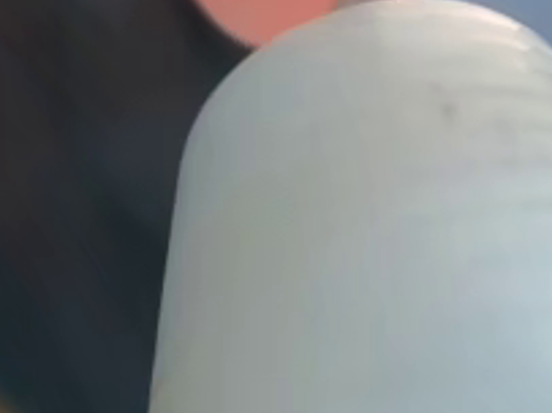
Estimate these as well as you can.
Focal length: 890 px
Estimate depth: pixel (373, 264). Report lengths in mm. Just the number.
89
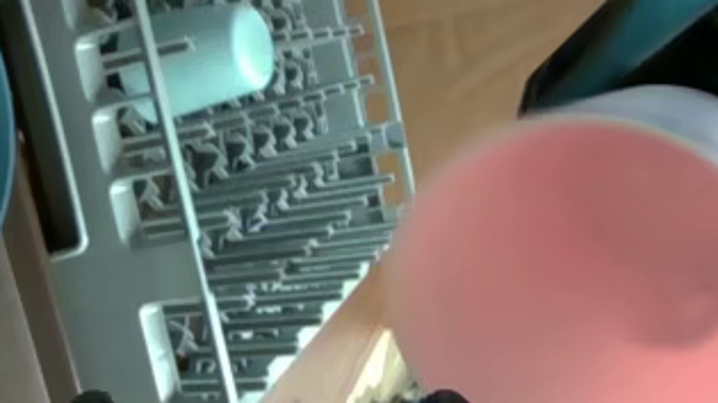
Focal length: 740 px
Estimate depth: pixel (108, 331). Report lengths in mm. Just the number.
407
